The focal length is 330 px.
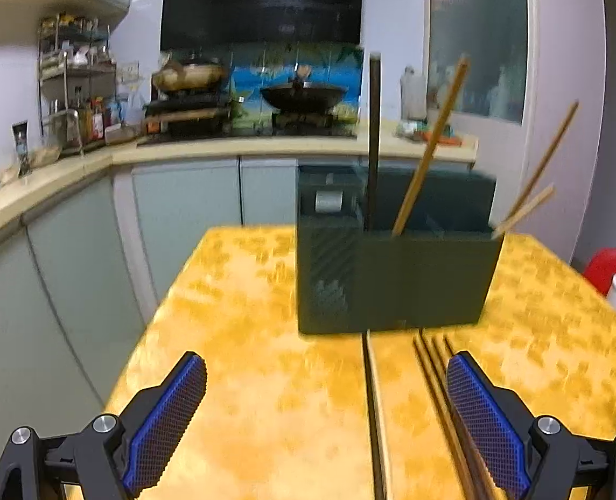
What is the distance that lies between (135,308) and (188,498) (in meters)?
1.136

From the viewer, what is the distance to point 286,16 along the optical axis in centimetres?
111.8

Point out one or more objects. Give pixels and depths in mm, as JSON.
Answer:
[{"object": "holder", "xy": [400, 277], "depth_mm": 305}]

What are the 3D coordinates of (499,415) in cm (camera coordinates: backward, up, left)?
(-6.9, -4.3, -5.1)

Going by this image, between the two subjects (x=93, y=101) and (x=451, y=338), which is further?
(x=93, y=101)

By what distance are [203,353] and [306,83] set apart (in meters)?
1.058

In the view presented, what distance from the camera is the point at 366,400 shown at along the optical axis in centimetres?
25.6

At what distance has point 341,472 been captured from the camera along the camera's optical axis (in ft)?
0.639

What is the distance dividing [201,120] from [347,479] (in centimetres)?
114.8

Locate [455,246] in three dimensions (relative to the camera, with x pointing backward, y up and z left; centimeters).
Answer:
(-29.2, 0.5, -13.8)

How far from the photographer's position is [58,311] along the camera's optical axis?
65.5cm

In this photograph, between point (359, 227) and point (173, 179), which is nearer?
point (359, 227)

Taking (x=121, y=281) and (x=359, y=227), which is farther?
(x=121, y=281)

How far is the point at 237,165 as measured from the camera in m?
0.963

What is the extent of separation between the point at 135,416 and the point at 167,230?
1.063 metres

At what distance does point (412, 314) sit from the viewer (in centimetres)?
32.6

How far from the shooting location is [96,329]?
0.837 metres

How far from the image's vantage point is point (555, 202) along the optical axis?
0.762m
